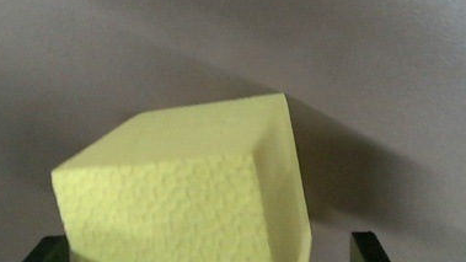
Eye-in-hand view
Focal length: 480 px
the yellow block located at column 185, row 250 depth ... 5 inches
